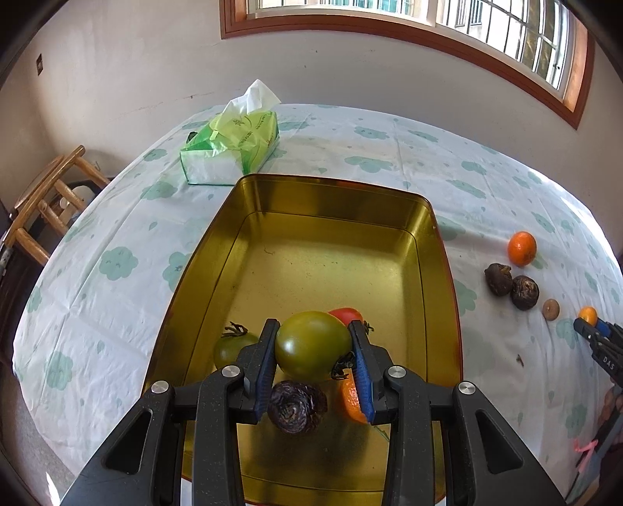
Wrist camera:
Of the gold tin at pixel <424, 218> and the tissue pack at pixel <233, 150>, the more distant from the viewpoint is the tissue pack.
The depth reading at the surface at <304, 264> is 21 cm.
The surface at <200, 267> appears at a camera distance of 16 cm.
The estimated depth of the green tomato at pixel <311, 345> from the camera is 10 cm.
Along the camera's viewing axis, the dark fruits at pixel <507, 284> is 18 cm out.
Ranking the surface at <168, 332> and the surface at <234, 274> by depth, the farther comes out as the surface at <234, 274>.
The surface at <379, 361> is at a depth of 8 cm.
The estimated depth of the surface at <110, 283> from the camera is 19 cm.
